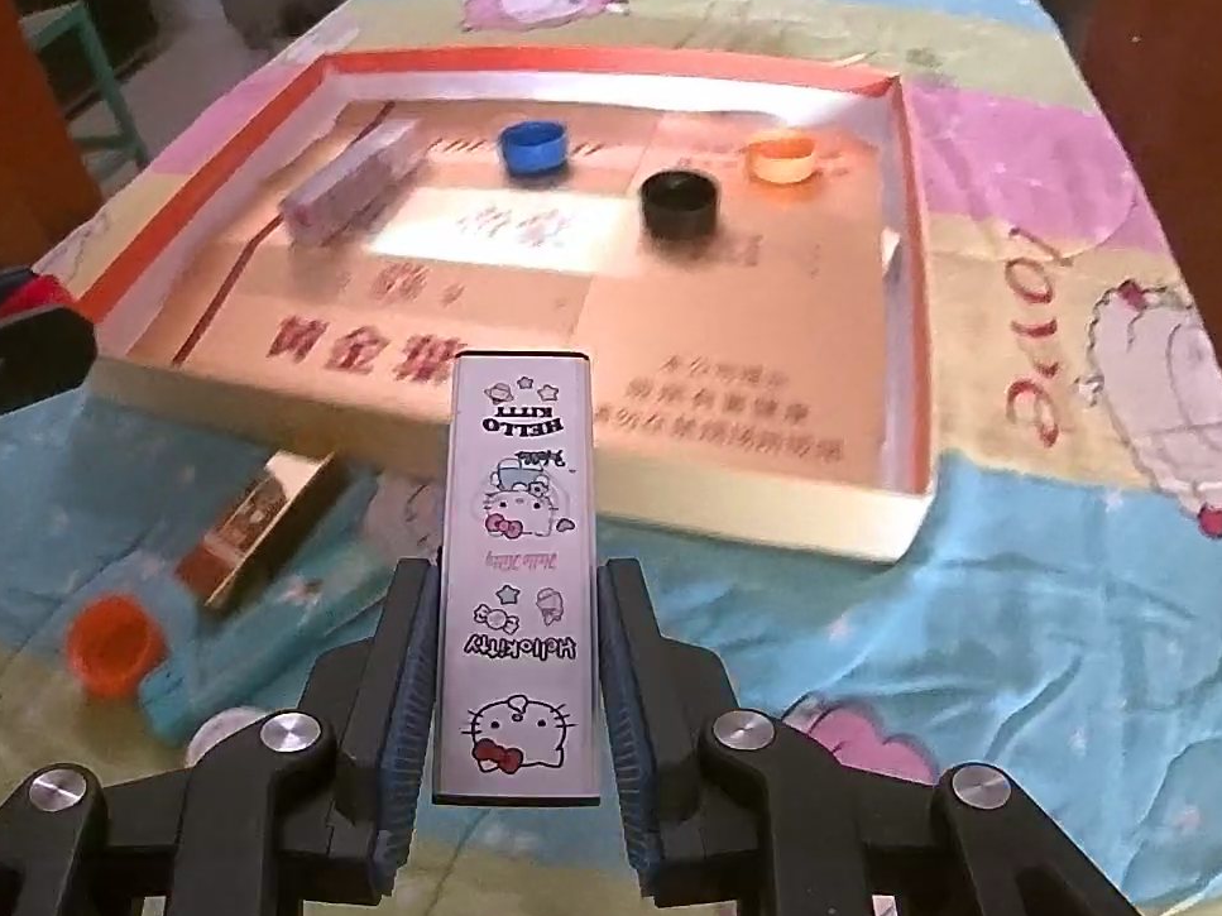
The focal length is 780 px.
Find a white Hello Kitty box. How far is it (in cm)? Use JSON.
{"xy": [521, 564], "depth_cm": 11.9}
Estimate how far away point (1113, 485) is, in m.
0.190
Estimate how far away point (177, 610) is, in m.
0.212
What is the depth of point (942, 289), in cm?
25.6
